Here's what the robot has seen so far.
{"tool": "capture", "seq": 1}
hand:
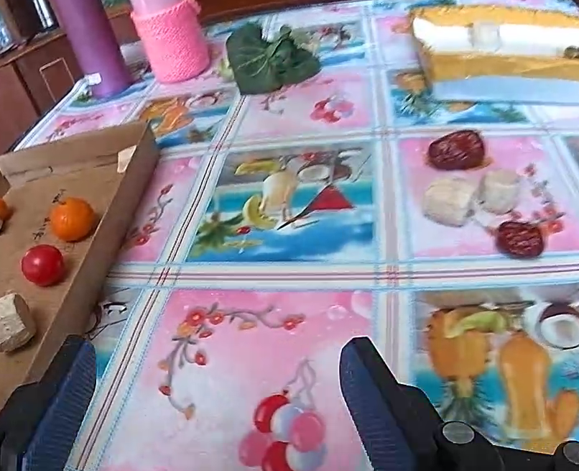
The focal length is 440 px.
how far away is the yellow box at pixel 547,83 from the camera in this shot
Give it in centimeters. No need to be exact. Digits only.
34

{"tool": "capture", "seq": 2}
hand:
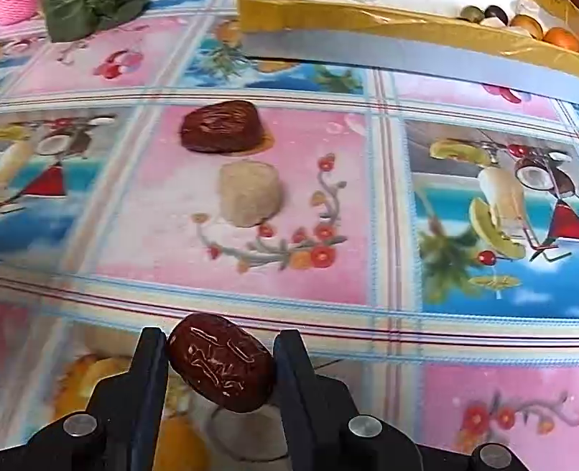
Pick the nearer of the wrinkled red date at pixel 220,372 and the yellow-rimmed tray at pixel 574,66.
wrinkled red date

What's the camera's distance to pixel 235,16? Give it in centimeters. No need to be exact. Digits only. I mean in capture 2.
35

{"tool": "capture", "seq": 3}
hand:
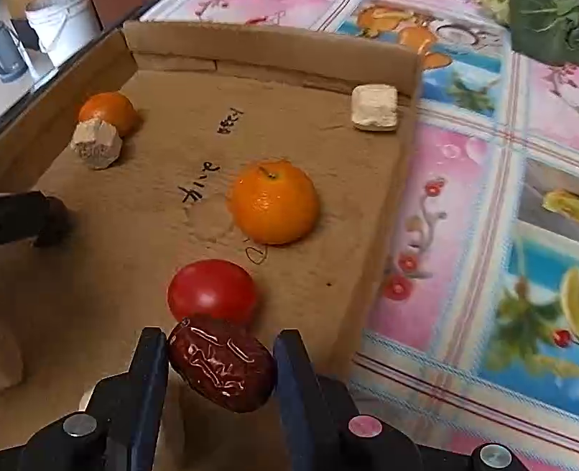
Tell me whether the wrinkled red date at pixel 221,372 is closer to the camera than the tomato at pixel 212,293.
yep

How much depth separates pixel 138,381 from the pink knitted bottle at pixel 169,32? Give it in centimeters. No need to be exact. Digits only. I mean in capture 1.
26

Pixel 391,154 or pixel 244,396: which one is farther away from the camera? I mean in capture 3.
pixel 391,154

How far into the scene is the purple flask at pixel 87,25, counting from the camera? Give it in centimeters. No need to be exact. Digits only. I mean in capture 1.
49

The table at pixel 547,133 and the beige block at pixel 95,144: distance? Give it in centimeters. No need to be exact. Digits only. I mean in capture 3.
26

